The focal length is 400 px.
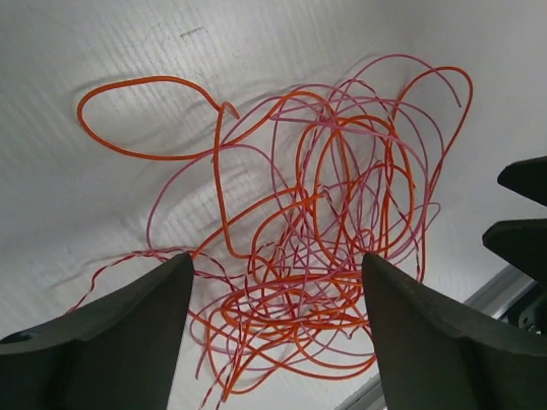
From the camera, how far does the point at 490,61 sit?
262 millimetres

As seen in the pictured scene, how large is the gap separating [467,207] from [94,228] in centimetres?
24.9

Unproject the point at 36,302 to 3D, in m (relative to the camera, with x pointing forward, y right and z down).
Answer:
(0.175, -0.107, 0.044)

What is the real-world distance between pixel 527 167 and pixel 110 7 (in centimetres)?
19.4

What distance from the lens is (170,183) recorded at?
0.614ft

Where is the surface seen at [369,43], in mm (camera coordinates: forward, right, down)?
(215, 50, -86)

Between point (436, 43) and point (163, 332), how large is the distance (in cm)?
22.1

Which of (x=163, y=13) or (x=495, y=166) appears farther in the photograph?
(x=495, y=166)

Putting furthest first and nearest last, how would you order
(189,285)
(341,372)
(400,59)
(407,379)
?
(341,372), (400,59), (189,285), (407,379)

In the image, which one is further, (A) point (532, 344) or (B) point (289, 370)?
(B) point (289, 370)

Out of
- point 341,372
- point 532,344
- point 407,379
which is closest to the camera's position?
point 532,344

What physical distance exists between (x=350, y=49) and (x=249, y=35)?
0.057 m

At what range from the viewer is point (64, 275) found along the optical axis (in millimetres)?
177

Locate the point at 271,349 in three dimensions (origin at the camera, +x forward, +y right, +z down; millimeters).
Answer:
(245, -2, 91)

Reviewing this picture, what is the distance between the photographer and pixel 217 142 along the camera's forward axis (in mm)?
192

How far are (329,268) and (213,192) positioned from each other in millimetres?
89

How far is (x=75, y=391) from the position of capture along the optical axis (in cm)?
6.6

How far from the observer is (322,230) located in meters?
0.234

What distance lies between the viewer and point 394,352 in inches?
4.17

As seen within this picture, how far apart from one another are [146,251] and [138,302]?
100mm

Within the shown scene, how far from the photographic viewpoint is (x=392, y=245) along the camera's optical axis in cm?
26.4

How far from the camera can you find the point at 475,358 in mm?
62
